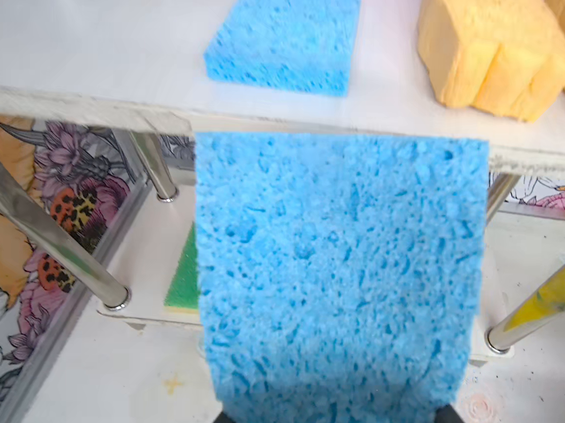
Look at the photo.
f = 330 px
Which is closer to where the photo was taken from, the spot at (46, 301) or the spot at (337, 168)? The spot at (337, 168)
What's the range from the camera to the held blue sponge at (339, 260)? 3.0 in
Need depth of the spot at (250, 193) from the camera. 3.1 in
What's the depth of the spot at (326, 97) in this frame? 7.0 in
